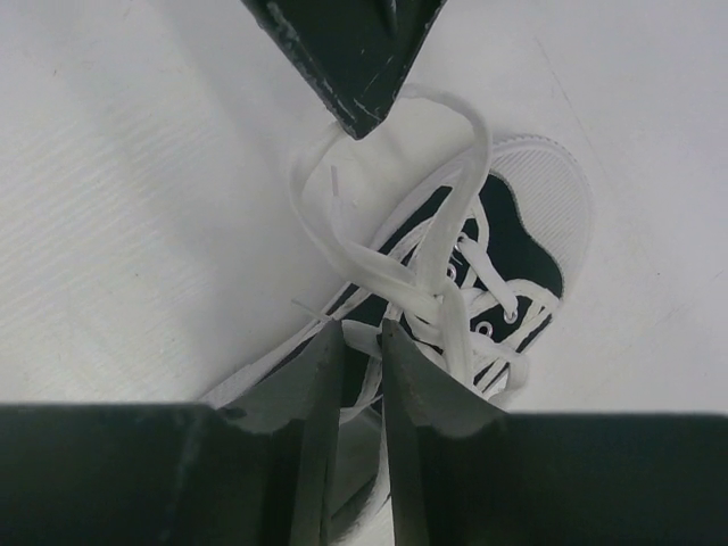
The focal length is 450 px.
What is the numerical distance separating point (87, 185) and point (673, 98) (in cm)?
32.6

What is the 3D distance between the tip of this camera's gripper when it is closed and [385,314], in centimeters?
1.5

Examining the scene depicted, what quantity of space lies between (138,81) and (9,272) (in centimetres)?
9.7

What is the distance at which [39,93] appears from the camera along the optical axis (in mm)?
183

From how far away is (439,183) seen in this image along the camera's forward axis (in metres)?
0.196

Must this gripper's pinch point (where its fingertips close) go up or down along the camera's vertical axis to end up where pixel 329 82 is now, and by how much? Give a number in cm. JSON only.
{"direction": "up", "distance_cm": 6.4}

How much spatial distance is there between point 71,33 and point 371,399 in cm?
19.5

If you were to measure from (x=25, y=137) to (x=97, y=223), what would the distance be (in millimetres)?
44

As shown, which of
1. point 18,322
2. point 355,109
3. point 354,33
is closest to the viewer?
point 354,33

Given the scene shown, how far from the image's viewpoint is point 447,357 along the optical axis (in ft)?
0.461

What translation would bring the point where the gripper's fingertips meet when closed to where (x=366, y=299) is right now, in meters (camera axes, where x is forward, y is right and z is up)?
(0.013, 0.002, 0.010)

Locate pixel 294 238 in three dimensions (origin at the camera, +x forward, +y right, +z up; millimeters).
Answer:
(212, -34, 19)

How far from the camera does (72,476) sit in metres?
0.030

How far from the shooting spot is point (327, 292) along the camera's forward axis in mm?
217

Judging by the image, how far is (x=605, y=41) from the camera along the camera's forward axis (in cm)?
25.5

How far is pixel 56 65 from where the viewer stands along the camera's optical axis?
0.184m

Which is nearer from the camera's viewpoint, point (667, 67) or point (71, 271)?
point (71, 271)

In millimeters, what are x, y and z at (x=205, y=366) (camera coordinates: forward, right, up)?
(203, -73, -40)

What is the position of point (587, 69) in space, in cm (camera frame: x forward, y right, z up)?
(25.2, 12.8, 12.0)

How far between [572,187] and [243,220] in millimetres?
154

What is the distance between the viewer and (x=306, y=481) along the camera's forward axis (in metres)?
0.075

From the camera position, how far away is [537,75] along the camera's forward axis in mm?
244

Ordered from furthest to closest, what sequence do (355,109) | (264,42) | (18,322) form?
1. (264,42)
2. (18,322)
3. (355,109)

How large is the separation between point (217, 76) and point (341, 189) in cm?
7.6

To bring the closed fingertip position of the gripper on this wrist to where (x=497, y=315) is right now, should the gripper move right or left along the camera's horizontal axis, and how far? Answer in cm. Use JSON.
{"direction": "right", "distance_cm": 5.8}

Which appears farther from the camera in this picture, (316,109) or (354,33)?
(316,109)

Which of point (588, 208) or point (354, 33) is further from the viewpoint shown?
point (588, 208)
